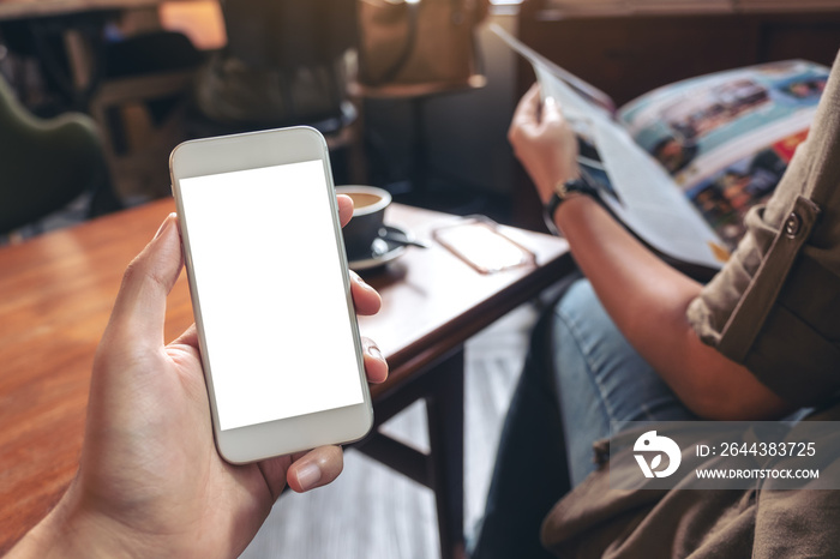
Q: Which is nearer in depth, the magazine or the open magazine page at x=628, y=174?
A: the open magazine page
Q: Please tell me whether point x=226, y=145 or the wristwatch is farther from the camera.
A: the wristwatch
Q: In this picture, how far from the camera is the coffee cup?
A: approx. 70.3 centimetres
